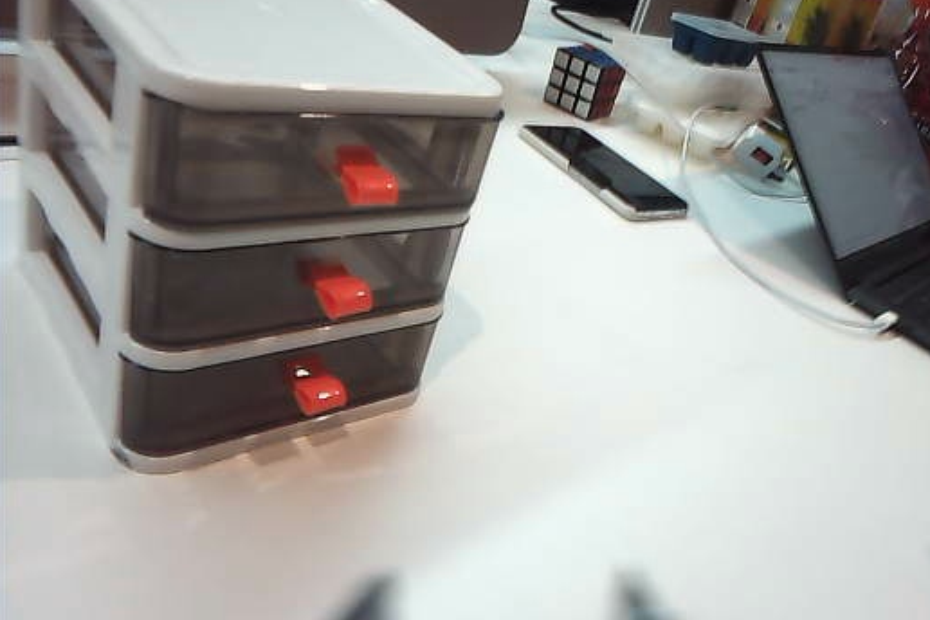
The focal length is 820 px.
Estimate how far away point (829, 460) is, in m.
0.456
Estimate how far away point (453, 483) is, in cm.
35.1
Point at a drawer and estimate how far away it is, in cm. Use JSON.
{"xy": [217, 166], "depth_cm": 25.9}
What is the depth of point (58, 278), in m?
0.354
